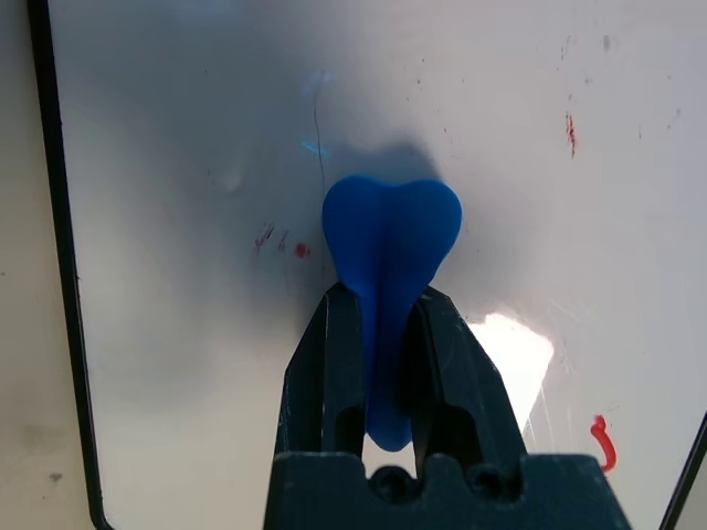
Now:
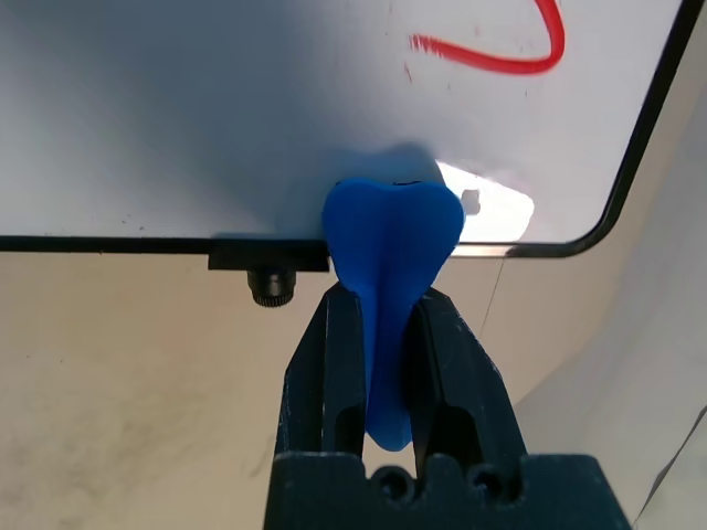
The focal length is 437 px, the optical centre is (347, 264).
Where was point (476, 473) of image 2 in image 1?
on the gripper
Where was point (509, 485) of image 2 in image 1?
on the gripper
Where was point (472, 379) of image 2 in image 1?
on the gripper
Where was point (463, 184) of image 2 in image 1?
hidden
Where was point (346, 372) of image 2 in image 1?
on the gripper
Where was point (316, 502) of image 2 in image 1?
on the gripper
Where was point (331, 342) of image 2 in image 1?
on the gripper
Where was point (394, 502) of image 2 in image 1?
on the gripper
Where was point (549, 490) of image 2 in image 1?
on the gripper
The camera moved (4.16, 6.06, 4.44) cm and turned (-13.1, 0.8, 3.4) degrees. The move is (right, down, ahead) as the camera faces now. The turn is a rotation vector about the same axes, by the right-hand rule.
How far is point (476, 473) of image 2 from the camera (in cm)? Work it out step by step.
Match in image 1: it moves with the camera, so can't triangulate
Estimated depth ~ 6.5 cm
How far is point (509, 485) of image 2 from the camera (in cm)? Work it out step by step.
Match in image 1: it moves with the camera, so can't triangulate
Estimated depth ~ 6.4 cm
